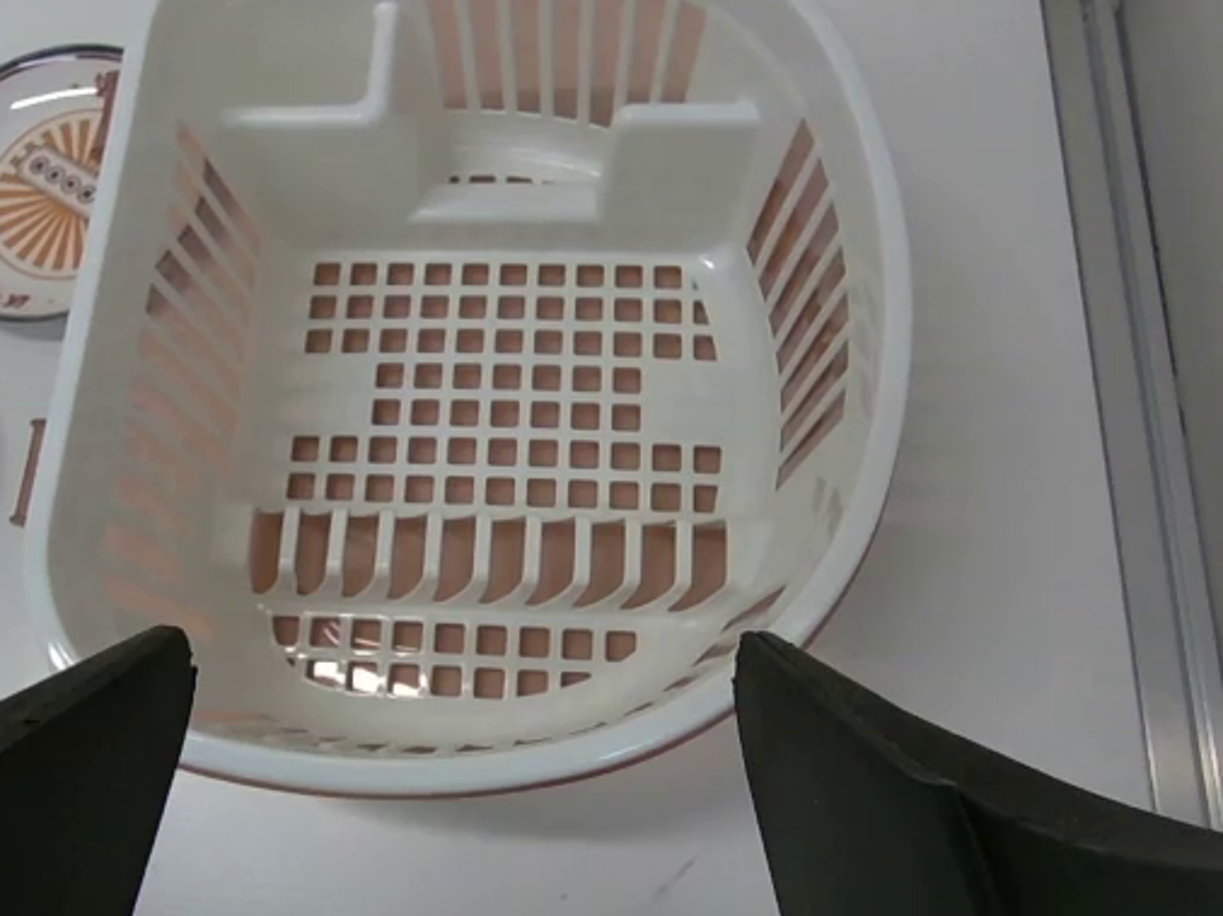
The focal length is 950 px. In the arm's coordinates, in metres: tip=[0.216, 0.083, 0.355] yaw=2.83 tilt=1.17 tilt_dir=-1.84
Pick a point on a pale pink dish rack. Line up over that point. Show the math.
Pale pink dish rack: pixel (487, 392)
Going straight down, the gripper lands at: (537, 743)
Gap right in the image ≈ -0.036 m
Gap up in the image ≈ 0.200 m
Image right, in the arm's axes = (cos(yaw), sin(yaw)) = (cos(2.83), sin(2.83)) = (-0.952, 0.307)
Image up, in the arm's axes = (-sin(yaw), cos(yaw)) = (-0.307, -0.952)
Move = gap right * image right + gap up * image up = -0.036 * (-0.952, 0.307) + 0.200 * (-0.307, -0.952) = (-0.027, -0.201) m
Goal = tip + move = (0.216, 0.083) + (-0.027, -0.201) = (0.189, -0.118) m
Distance to move = sqrt((-0.027)^2 + (-0.201)^2) = 0.203 m
Lined up before moving (within 0.02 m)? 0.203 >= 0.02, so no
